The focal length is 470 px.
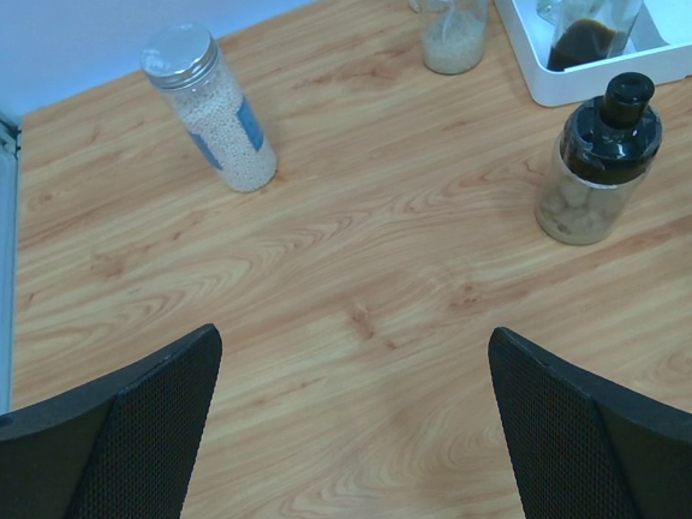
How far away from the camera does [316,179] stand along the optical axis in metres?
0.463

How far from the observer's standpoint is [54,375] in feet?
1.398

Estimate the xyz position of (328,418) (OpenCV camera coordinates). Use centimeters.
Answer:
(-1.3, 12.3, 35.8)

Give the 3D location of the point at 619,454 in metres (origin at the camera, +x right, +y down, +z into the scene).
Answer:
(0.045, 0.032, 0.074)

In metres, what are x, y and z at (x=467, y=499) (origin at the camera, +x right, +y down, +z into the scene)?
(0.084, 0.165, 0.313)

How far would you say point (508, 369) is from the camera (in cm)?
12.8

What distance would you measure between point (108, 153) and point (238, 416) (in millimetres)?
351

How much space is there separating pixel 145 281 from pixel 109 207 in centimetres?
11.1

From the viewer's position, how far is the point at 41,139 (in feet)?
1.894

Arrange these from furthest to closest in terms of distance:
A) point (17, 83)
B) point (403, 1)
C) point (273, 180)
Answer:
point (17, 83), point (403, 1), point (273, 180)

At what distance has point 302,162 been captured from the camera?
0.477 m

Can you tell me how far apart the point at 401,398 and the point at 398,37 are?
0.395 meters

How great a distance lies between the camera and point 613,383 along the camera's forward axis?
9.5 centimetres

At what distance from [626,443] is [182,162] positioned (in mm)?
509

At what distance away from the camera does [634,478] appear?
69 millimetres

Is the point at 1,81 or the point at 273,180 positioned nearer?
the point at 273,180

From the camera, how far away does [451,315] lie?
374mm

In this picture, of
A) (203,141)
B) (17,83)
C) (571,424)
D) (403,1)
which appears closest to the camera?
(571,424)

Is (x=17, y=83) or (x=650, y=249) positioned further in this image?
(x=17, y=83)

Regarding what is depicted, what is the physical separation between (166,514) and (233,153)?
357 mm

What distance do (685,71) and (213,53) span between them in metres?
0.411

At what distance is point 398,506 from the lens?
321mm

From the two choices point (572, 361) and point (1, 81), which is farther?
point (1, 81)
